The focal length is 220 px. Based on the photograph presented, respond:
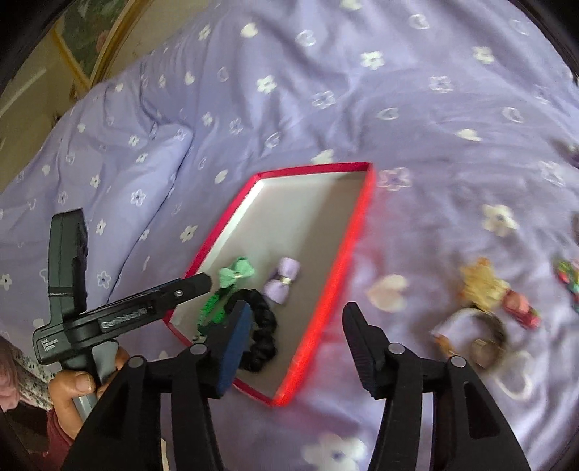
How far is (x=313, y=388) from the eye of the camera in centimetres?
15.4

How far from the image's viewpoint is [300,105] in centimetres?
40.0

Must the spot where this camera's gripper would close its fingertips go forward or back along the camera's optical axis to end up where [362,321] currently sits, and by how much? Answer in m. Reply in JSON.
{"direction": "back", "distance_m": 0.035}

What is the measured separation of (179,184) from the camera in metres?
0.580

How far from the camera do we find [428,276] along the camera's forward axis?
169mm

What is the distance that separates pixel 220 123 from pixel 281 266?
49.1 centimetres

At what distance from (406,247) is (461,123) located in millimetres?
243

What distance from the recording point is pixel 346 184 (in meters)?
0.289

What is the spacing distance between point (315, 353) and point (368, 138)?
0.316 meters

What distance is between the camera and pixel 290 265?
0.238m

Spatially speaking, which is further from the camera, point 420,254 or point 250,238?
point 250,238

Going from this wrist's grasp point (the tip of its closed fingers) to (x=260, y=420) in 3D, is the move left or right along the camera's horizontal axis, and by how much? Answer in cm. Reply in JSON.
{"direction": "left", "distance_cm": 2.7}

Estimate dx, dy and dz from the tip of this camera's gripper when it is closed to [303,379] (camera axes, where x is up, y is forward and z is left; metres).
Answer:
(-0.073, 0.035, -0.006)

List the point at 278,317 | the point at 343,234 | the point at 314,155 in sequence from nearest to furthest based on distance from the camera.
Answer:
1. the point at 278,317
2. the point at 343,234
3. the point at 314,155

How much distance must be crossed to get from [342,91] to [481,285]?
42.1 cm

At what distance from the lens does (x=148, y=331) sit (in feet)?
0.944

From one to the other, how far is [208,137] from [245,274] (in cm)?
49.3

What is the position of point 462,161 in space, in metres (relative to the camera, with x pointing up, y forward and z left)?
(0.110, 0.205, -0.211)

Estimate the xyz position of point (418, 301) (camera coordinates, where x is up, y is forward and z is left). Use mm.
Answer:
(-44, 161, -103)

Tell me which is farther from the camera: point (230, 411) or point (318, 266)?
point (318, 266)

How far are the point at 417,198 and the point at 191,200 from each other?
468 mm

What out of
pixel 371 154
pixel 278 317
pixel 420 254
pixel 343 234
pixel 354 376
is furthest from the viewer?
pixel 371 154

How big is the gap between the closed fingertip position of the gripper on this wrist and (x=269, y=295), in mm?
101

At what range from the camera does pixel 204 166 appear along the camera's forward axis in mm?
539

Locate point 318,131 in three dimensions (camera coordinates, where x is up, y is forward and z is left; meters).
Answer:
(0.223, 0.382, -0.047)

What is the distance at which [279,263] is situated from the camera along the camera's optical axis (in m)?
0.245

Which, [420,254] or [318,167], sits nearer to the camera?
[420,254]
